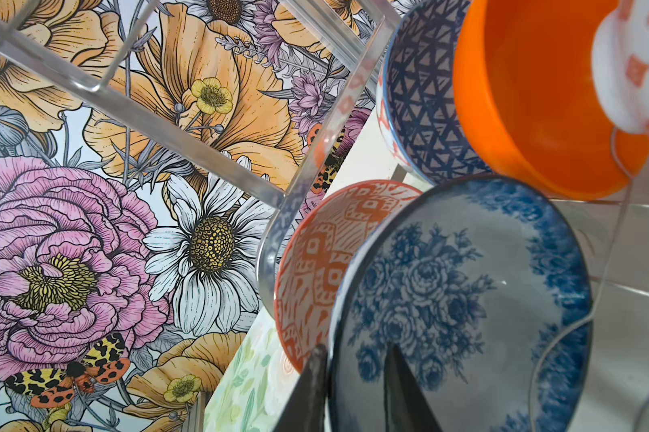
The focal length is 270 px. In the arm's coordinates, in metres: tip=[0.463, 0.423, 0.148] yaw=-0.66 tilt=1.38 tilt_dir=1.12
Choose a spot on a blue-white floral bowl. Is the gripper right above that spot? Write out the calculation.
Blue-white floral bowl: pixel (466, 283)
Going straight down, the gripper lands at: (467, 398)
Gap right in the picture ≈ 0.024 m
Gap up in the picture ≈ 0.041 m
Picture right, in the arm's axes = (cos(yaw), sin(yaw)) = (cos(-0.66), sin(-0.66)) = (0.790, -0.613)
Picture up, in the arm's axes = (-sin(yaw), cos(yaw)) = (0.613, 0.790)
Move = gap right × picture right + gap up × picture up = 0.024 × (0.790, -0.613) + 0.041 × (0.613, 0.790) = (0.044, 0.018) m
Goal = tip + move = (0.463, 0.423) + (0.044, 0.018) = (0.507, 0.441) m
Length of the move = √(0.044² + 0.018²) = 0.048 m
Lined up (within 0.02 m)? 0.048 ≥ 0.02, so no
